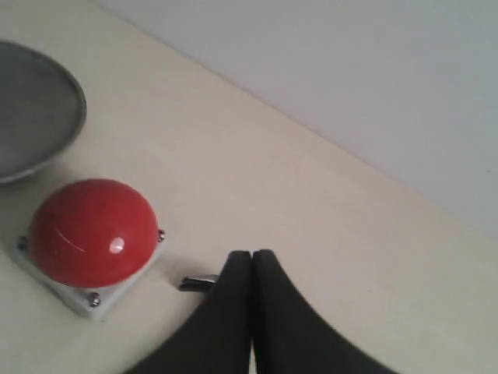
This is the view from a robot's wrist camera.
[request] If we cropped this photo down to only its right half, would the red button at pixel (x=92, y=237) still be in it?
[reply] no
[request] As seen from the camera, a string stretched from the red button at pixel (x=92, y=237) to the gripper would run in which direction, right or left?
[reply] right
